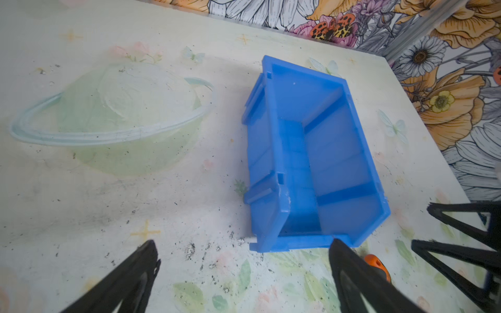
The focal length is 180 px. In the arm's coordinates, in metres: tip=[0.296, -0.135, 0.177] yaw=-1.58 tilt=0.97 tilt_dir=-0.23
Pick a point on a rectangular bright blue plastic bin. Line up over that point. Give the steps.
Rectangular bright blue plastic bin: pixel (315, 198)
Spot straight below the gripper: (204, 249)
Error right in the picture ≈ 0.194 m
Error up in the picture ≈ 0.076 m
Picture right, in the arm's axes = (cos(yaw), sin(yaw)) = (cos(-1.58), sin(-1.58)) = (-0.009, -1.000)
Picture up, in the arm's axes = (-sin(yaw), cos(yaw)) = (1.000, -0.009)
Move = error right × picture right + error up × picture up = 0.194 × (-0.009, -1.000) + 0.076 × (1.000, -0.009) = (0.074, -0.195) m
Target = tip + move = (0.296, -0.135) + (0.074, -0.195) = (0.370, -0.330) m
Length of the move = √(0.074² + (-0.195)²) = 0.209 m
Lined up to begin with (within 0.02 m)? 0.209 ≥ 0.02, so no
